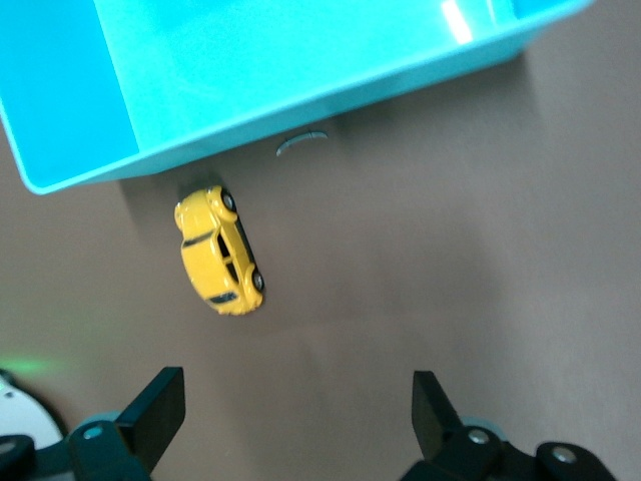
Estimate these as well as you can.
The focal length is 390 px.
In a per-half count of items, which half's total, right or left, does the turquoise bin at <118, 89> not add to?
Right
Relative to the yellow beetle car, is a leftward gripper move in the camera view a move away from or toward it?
Toward
